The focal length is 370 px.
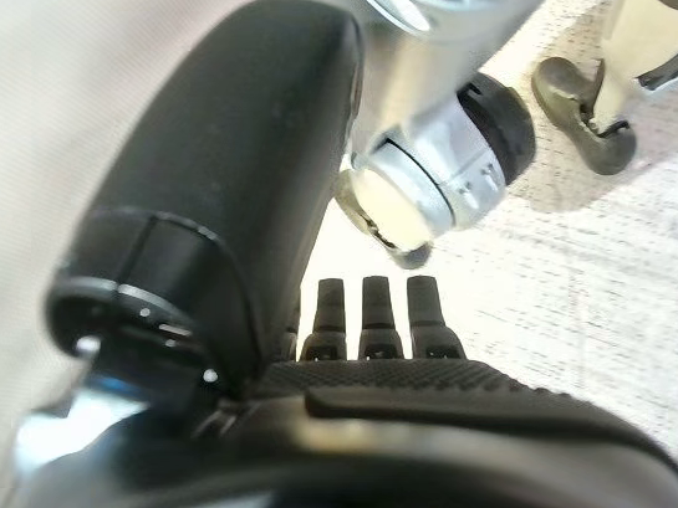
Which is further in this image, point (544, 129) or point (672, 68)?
point (544, 129)

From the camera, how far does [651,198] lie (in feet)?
1.822

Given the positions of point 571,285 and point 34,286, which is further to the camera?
point 571,285

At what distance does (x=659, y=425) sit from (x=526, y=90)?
51.3 centimetres

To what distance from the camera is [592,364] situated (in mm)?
532

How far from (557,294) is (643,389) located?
0.524 feet

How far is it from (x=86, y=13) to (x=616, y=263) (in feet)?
2.265

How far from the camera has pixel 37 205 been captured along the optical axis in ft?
1.050

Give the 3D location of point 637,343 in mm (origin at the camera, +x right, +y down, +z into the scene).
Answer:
(404, 122, 526)

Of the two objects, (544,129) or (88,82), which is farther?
(544,129)

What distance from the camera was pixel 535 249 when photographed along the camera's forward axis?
1.876 feet

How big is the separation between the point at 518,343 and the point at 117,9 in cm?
61.7

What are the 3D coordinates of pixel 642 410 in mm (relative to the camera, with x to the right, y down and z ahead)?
(404, 209, 511)

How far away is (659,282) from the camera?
534 mm

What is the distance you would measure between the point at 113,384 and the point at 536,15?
791mm

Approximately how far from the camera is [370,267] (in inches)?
24.01

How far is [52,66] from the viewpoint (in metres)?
0.320

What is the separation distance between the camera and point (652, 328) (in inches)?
20.71

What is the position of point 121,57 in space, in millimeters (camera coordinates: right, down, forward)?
(-200, -180, 342)

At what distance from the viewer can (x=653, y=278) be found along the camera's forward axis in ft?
1.760

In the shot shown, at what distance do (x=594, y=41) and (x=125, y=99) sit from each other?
0.672 metres
